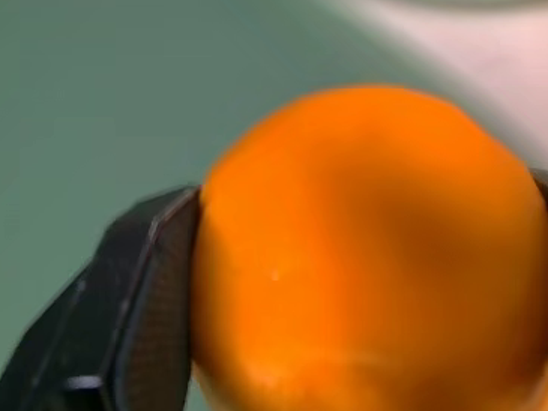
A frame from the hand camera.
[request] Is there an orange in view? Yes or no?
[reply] Yes
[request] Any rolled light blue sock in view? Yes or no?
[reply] No
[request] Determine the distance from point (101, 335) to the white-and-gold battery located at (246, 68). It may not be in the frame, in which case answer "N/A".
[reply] N/A
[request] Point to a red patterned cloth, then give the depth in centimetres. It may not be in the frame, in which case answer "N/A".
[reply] N/A
